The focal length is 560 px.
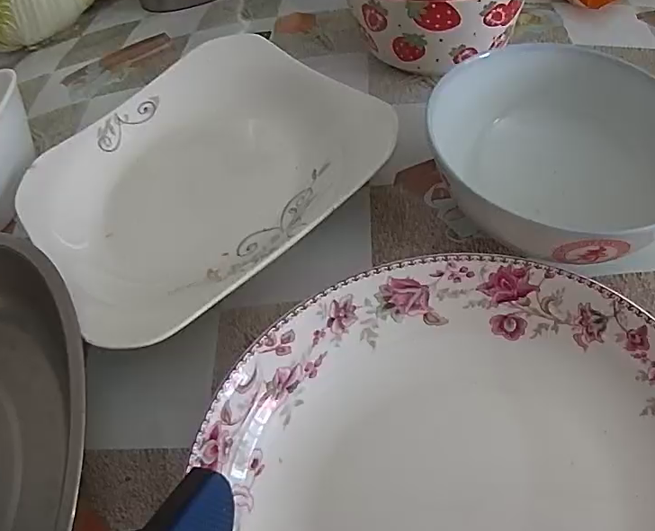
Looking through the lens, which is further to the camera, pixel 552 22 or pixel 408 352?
pixel 552 22

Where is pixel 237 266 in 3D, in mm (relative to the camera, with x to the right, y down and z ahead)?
(-37, 0, 226)

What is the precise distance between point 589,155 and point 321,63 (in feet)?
0.582

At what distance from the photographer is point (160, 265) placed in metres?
0.247

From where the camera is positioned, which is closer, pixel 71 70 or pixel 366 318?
pixel 366 318

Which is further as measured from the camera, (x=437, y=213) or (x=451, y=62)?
(x=451, y=62)

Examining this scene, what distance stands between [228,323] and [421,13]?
17.4 centimetres

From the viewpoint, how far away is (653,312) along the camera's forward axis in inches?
7.63

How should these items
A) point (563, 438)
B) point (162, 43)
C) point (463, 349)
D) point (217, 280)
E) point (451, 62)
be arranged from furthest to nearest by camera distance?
point (162, 43)
point (451, 62)
point (217, 280)
point (463, 349)
point (563, 438)

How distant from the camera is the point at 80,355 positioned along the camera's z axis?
19.2 cm

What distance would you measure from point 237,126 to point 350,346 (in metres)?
0.155

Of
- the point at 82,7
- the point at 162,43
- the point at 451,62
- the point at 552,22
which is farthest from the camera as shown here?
the point at 82,7

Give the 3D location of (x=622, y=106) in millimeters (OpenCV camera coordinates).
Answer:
(127, -75, 215)

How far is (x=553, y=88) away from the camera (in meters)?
0.229

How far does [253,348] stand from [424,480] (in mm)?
72

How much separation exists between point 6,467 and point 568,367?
24.0 centimetres

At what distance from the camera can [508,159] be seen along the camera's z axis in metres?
0.232

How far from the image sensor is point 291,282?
0.768 feet

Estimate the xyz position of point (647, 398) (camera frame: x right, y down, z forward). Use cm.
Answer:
(10.8, 4.5, 16.1)

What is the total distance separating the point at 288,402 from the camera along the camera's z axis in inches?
7.45

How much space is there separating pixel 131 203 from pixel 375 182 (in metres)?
0.127

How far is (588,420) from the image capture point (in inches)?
6.64

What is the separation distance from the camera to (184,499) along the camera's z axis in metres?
0.093
